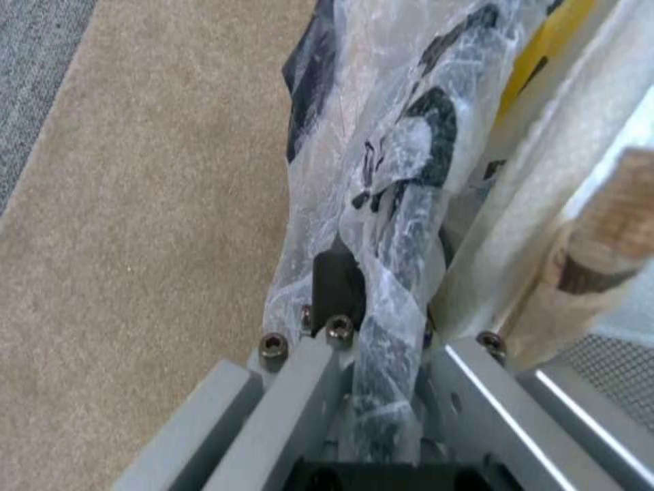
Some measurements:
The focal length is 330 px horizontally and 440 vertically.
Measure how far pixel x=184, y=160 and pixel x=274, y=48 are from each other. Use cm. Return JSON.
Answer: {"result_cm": 15.4}
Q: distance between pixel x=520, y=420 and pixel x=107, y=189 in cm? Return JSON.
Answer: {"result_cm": 43.3}
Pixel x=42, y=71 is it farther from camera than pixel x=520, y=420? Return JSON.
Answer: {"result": true}
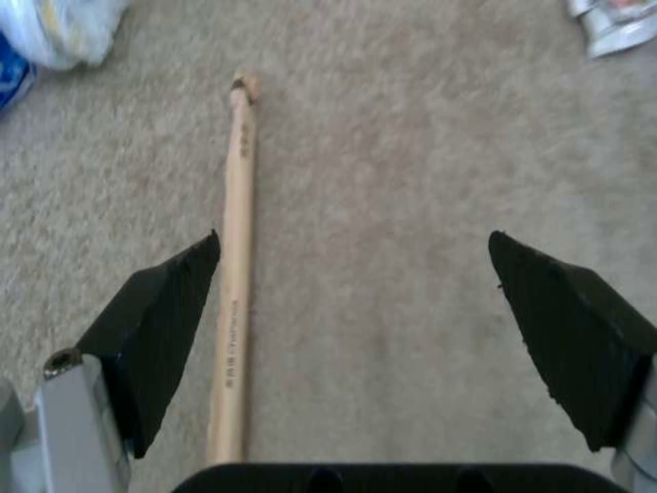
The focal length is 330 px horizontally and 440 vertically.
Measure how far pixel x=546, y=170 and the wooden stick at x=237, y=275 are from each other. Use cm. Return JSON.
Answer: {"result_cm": 20.8}
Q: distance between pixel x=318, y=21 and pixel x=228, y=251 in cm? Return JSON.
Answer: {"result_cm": 15.9}
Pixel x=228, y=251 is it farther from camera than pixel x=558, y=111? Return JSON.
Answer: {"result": false}
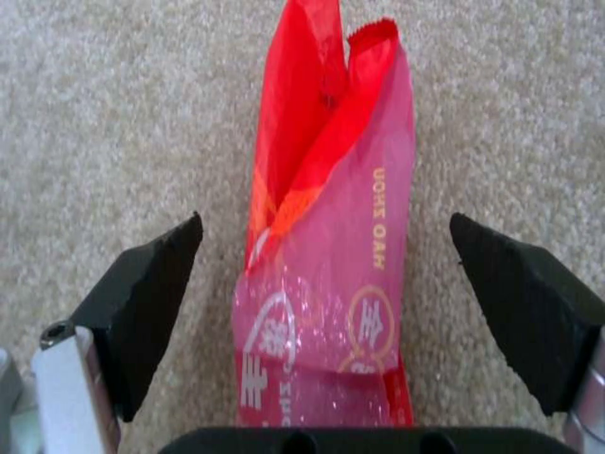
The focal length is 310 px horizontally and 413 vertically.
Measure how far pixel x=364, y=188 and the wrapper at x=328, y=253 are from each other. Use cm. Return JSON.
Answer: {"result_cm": 2.2}
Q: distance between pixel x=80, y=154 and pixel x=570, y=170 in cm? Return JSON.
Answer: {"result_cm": 24.6}
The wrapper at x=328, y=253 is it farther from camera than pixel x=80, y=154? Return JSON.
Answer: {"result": false}
